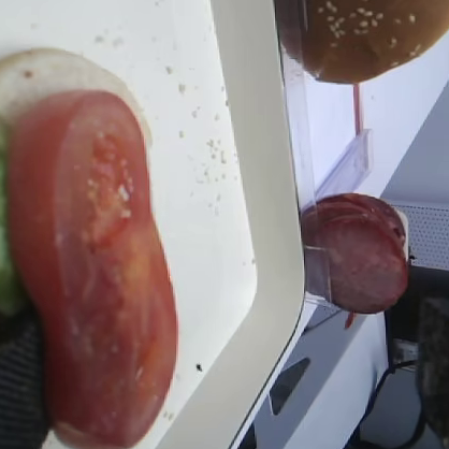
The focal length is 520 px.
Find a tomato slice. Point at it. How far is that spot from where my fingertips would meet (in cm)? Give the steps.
Where the fingertips would meet: at (243, 337), depth ≈ 12.1 cm
Tomato slice: at (85, 242), depth ≈ 11.3 cm
Ahead = object depth − fingertip depth = 11.3 − 12.1 = -0.8 cm
Right of the fingertips ≈ -3.4 cm
Down from the fingertips ≈ -2.2 cm
Total distance = √(ahead² + right² + down²) = √((-0.8)² + (-3.4)² + (-2.2)²) = 4.1 cm
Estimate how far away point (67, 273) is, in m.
0.107
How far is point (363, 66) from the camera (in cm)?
23.0
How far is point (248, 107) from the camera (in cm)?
23.1
